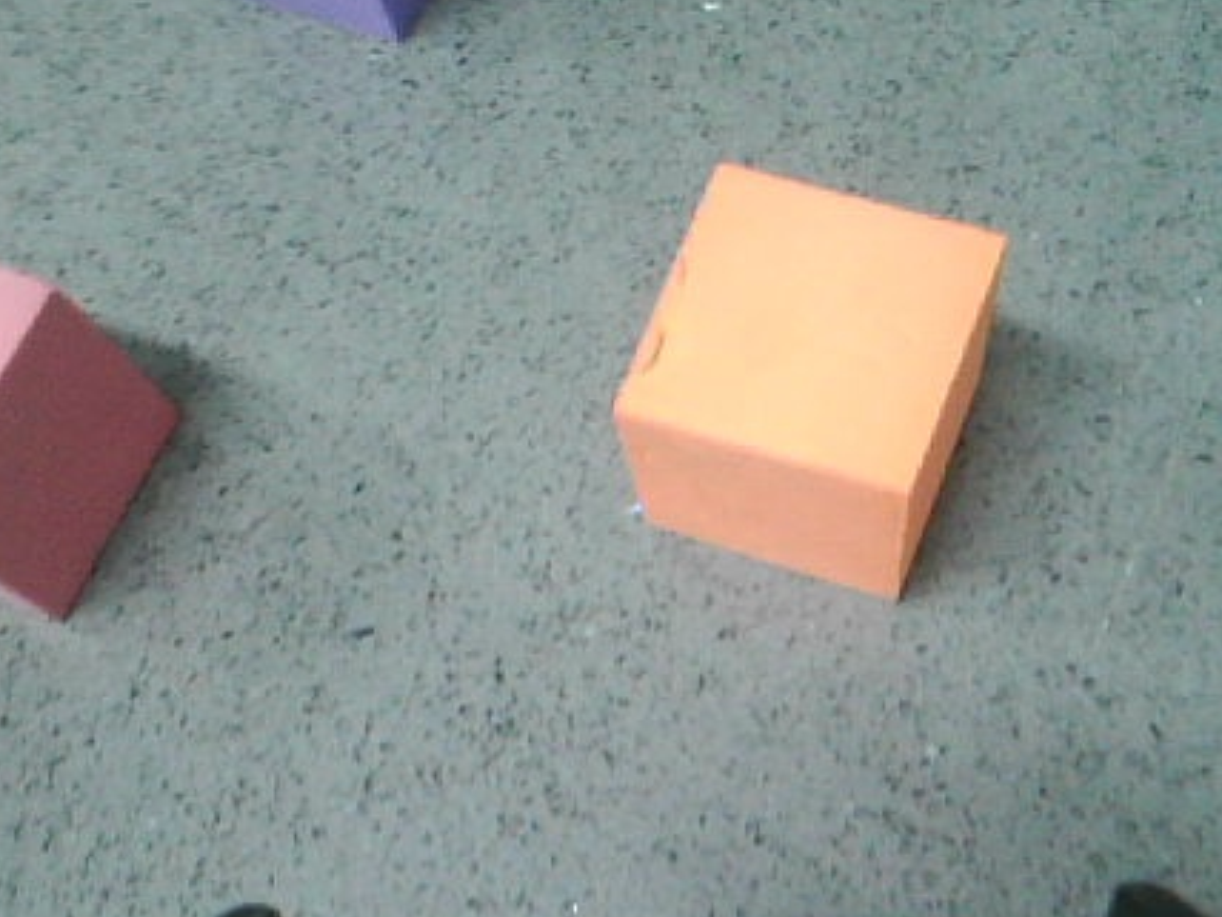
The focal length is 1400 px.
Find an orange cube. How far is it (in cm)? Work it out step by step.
Position in the image: (809, 358)
Opposite edges: (746, 554), (858, 197)
Apparent size = √((858 - 746)² + (554 - 197)²) = 374 px
Real size ≈ 8.0 cm
Depth = focal length × real size / apparent size = 1400 × 8.0 / 374 = 29.9 cm
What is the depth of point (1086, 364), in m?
0.333
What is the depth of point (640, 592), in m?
0.324
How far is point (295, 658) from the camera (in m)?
0.327
